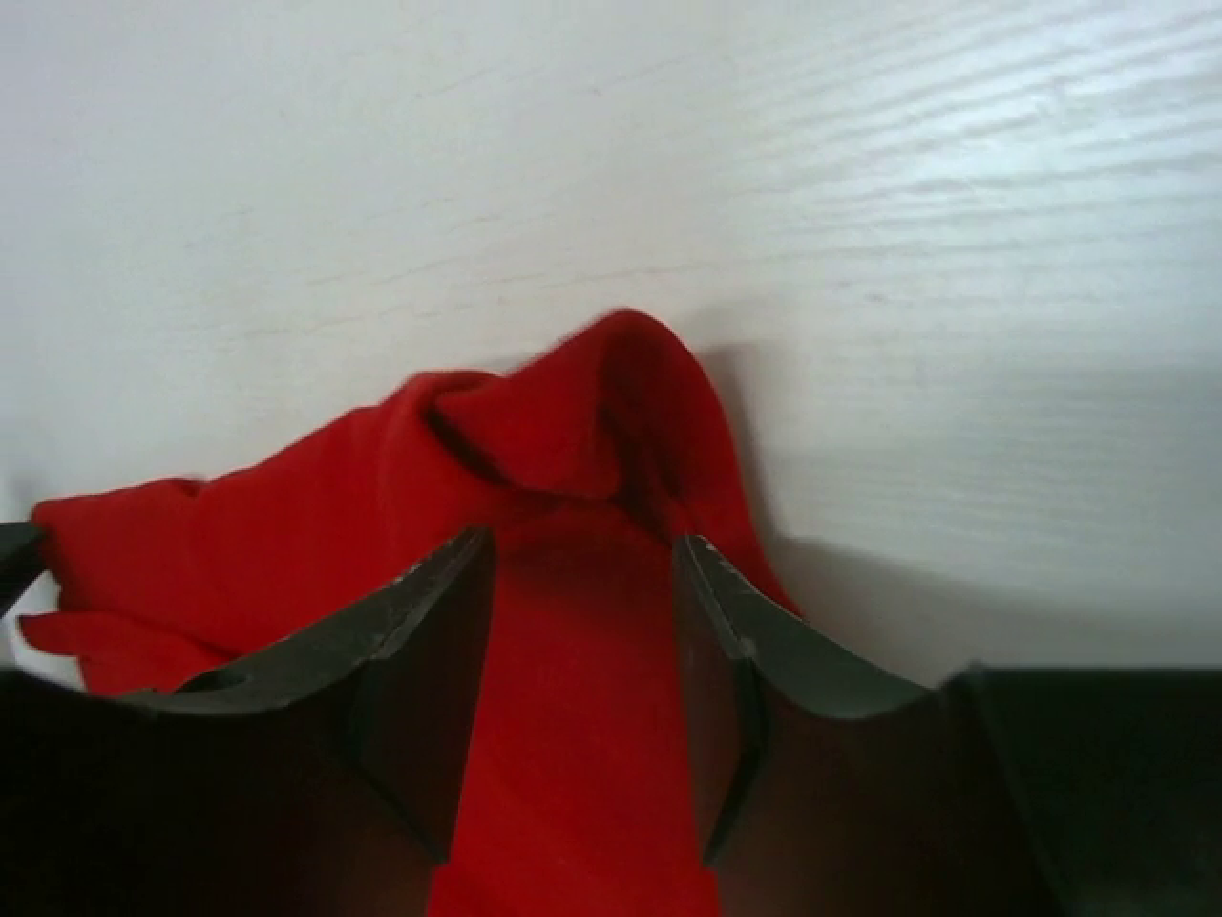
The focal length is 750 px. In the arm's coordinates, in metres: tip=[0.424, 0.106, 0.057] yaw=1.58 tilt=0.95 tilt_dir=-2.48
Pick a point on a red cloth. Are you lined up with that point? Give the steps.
Red cloth: pixel (592, 453)
Where the gripper would land if it went straight down: (673, 522)
Error right in the image ~ -0.011 m
Error up in the image ~ 0.017 m
Image right, in the arm's axes = (cos(yaw), sin(yaw)) = (cos(1.58), sin(1.58)) = (-0.009, 1.000)
Image up, in the arm's axes = (-sin(yaw), cos(yaw)) = (-1.000, -0.009)
Move = error right * image right + error up * image up = -0.011 * (-0.009, 1.000) + 0.017 * (-1.000, -0.009) = (-0.017, -0.011) m
Target = tip + move = (0.424, 0.106) + (-0.017, -0.011) = (0.407, 0.095) m
Length of the move = sqrt((-0.017)**2 + (-0.011)**2) = 0.02025 m
Lined up (within 0.02 m)? 0.02025 >= 0.02, so no
